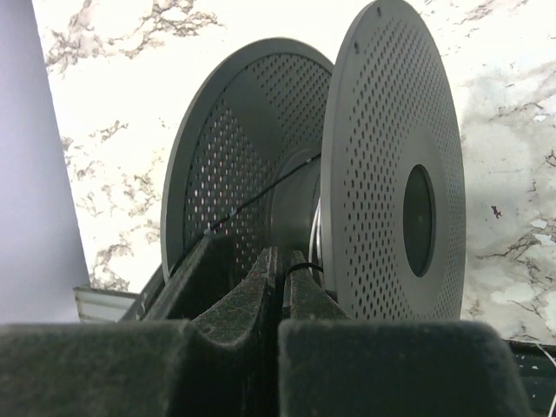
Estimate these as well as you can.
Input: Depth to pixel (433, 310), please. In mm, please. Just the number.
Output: 178
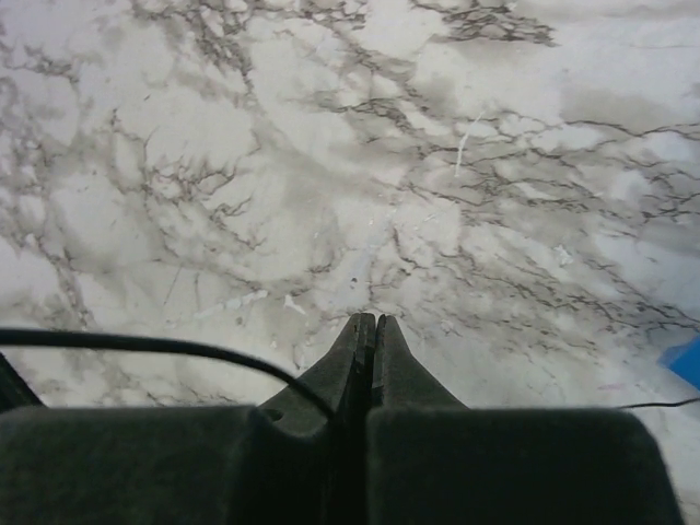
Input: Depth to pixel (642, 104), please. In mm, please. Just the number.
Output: 222
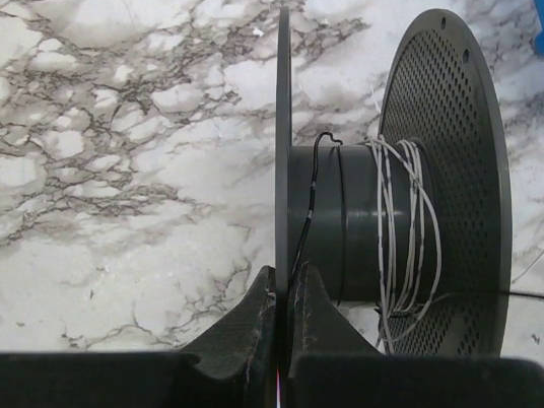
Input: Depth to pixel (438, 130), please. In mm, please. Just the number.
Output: 159
